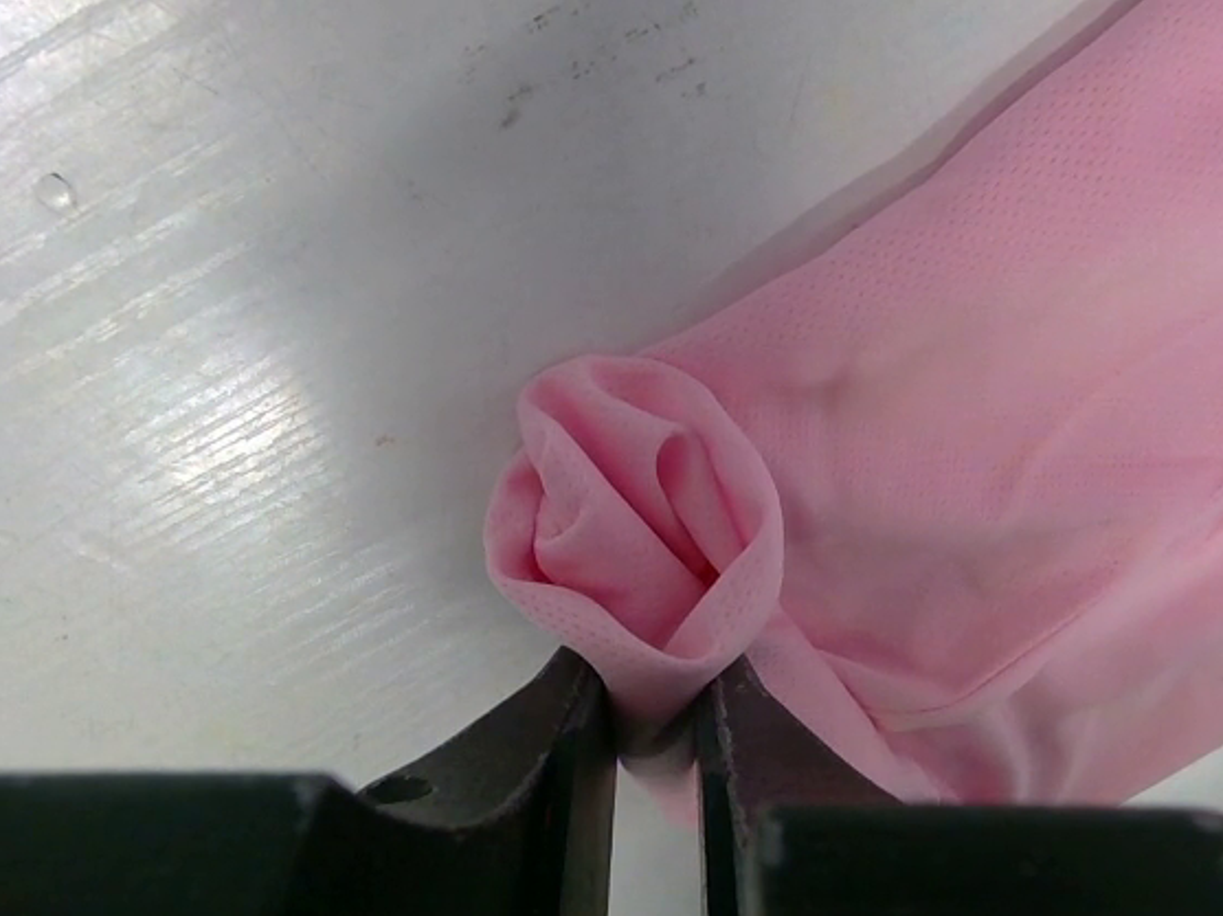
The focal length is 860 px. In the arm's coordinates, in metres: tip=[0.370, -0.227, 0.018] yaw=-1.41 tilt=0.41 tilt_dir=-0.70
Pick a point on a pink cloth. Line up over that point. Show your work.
Pink cloth: at (1030, 482)
Spot straight below the gripper: (652, 606)
Error right in the image: about 0.073 m
Error up in the image: about 0.014 m
Image right, in the arm's axes = (cos(yaw), sin(yaw)) = (cos(-1.41), sin(-1.41)) = (0.160, -0.987)
Image up, in the arm's axes = (-sin(yaw), cos(yaw)) = (0.987, 0.160)
Move = error right * image right + error up * image up = 0.073 * (0.160, -0.987) + 0.014 * (0.987, 0.160) = (0.025, -0.070) m
New position = tip + move = (0.370, -0.227) + (0.025, -0.070) = (0.395, -0.297) m
Distance to move = sqrt(0.025^2 + (-0.070)^2) = 0.074 m
Lined up before moving (within 0.02 m)? 0.074 >= 0.02, so no
